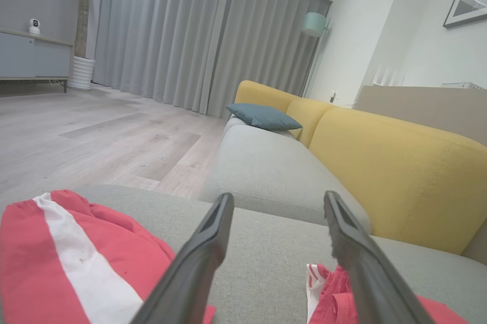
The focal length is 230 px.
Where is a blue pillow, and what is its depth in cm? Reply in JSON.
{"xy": [263, 116], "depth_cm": 172.5}
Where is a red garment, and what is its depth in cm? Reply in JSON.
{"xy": [324, 301], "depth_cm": 27.1}
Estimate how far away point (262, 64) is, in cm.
345.8
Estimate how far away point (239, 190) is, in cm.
65.8
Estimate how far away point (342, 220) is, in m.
0.086
